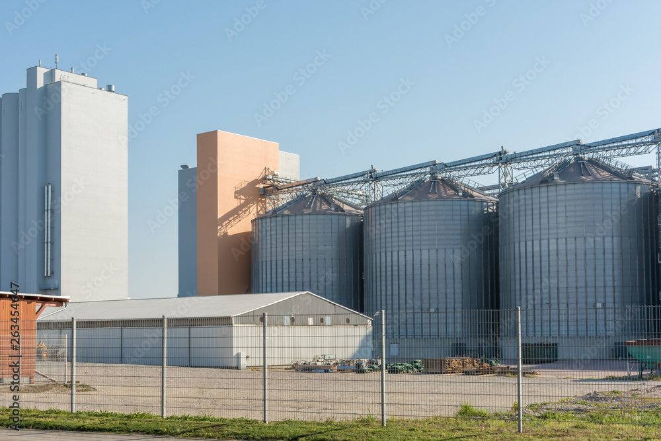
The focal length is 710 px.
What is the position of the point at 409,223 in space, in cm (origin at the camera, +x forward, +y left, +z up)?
(6275, -699, -29)

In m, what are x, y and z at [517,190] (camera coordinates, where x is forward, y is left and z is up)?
(57.97, -15.26, 2.48)

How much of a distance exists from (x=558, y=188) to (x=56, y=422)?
152ft

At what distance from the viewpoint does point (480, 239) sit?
62.5 m

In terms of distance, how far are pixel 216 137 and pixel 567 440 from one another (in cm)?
6598

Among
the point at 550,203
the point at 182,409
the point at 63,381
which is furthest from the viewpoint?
the point at 550,203

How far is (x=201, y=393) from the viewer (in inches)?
1033

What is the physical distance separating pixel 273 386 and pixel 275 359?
493 cm

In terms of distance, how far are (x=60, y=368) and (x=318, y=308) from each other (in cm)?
2161

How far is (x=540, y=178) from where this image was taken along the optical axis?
57844mm

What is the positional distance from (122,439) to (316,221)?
56.4 m

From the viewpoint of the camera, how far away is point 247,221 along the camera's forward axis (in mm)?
79625

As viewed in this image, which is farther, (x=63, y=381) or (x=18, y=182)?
(x=18, y=182)

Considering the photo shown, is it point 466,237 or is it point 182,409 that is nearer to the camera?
point 182,409

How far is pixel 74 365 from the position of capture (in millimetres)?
17578

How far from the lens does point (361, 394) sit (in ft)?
80.5

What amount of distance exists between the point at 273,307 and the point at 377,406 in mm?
24737

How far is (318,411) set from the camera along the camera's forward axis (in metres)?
20.8

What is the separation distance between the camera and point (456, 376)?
24.0 meters

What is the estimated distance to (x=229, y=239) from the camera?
3027 inches

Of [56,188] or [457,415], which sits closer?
[457,415]

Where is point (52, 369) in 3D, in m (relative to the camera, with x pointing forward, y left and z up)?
(30.72, 12.04, -6.44)

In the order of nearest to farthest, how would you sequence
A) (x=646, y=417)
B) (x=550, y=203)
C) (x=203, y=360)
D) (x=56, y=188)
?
1. (x=646, y=417)
2. (x=203, y=360)
3. (x=550, y=203)
4. (x=56, y=188)
